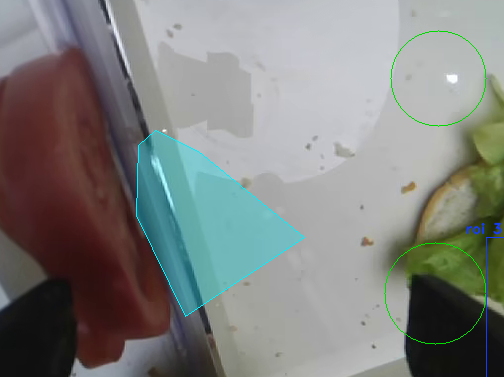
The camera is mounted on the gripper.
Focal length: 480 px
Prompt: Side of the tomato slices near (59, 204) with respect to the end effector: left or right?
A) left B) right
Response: A

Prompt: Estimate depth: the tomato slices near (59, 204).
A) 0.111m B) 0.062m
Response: A

